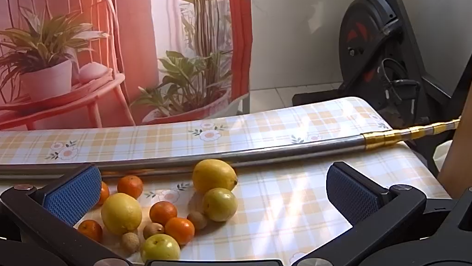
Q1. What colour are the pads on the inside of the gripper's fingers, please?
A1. The pads are blue.

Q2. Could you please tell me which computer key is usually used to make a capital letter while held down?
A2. The Shift key

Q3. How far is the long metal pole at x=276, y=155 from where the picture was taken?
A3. 57.6 centimetres

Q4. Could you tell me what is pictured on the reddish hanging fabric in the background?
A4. Potted plants and a chair

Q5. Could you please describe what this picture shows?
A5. A gripper reaches over a cloth-covered table holding an assortment of small round fruits and a long metal pole, with a plant-printed fabric and some dark equipment behind it.

